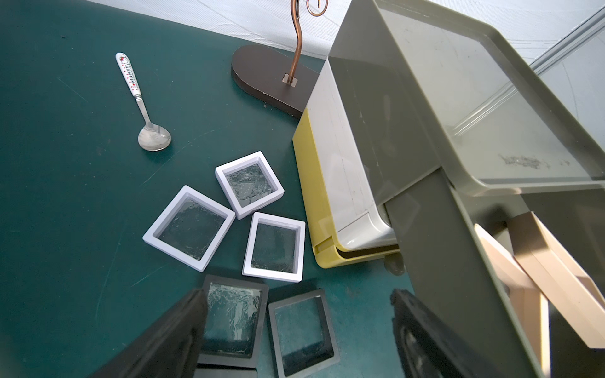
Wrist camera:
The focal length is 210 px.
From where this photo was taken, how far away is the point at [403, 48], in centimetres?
Roughly 17.2 centimetres.
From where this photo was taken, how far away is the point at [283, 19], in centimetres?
Roughly 42.9 centimetres.
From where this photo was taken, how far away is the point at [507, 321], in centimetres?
Roughly 9.7 centimetres.
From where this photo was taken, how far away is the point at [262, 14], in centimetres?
Roughly 41.5 centimetres.
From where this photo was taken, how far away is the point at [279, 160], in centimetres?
Roughly 33.0 centimetres.
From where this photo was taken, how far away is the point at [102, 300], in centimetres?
Roughly 19.9 centimetres.
